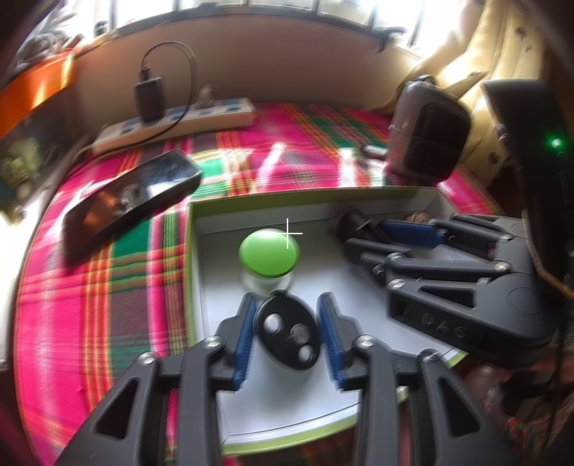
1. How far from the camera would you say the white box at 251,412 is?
96 millimeters
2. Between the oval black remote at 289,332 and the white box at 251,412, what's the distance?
54 millimeters
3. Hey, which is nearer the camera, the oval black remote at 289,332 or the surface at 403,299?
the surface at 403,299
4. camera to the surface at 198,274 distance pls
134 millimeters
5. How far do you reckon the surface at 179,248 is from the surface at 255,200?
70 millimeters
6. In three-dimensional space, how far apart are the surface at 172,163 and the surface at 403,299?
237 millimeters
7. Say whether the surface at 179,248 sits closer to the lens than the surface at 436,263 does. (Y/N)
N
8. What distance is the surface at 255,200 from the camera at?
150 millimeters
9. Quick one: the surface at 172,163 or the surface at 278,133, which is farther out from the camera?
the surface at 278,133
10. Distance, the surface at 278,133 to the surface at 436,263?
276 millimeters
